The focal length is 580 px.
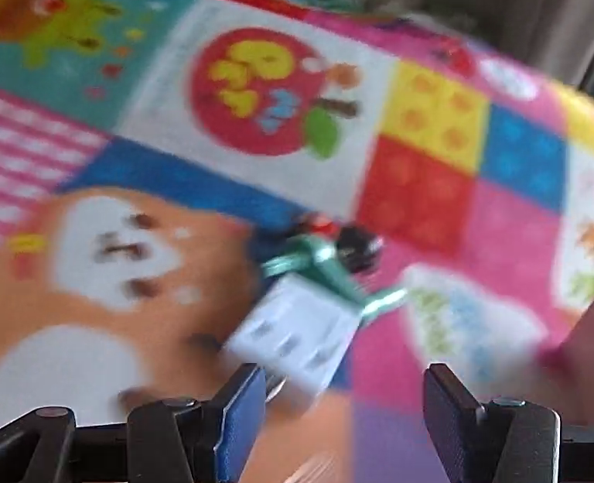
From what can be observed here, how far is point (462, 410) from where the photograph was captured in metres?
0.103

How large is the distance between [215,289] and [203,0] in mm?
323

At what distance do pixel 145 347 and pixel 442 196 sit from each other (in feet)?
1.028

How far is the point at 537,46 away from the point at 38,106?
787 millimetres

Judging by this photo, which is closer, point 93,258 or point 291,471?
point 291,471

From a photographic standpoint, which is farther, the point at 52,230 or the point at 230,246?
the point at 230,246

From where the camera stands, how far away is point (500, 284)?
1.514ft

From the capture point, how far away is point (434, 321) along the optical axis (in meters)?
0.374

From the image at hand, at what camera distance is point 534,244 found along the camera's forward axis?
0.494 m

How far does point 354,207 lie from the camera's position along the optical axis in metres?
0.462

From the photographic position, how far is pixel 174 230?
0.347 metres

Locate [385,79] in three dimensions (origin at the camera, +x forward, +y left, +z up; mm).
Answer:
(509, -79, 148)

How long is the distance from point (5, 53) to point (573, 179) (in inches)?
21.36

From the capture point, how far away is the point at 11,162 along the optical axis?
357 millimetres

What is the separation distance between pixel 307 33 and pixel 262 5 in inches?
2.42

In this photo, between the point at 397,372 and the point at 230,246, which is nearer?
the point at 397,372

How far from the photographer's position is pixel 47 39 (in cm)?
44.2

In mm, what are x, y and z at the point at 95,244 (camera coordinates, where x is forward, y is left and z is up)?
(307, 111, -2)

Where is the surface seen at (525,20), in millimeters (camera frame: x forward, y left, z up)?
(945, -412, 405)

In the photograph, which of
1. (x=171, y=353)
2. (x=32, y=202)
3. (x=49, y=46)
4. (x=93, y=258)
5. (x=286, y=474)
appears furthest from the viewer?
(x=49, y=46)

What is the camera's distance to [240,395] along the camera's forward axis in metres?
0.114

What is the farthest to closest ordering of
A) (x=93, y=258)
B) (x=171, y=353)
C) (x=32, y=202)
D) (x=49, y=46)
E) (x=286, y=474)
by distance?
(x=49, y=46) → (x=32, y=202) → (x=93, y=258) → (x=171, y=353) → (x=286, y=474)

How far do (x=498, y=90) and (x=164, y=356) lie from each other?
45.0 centimetres
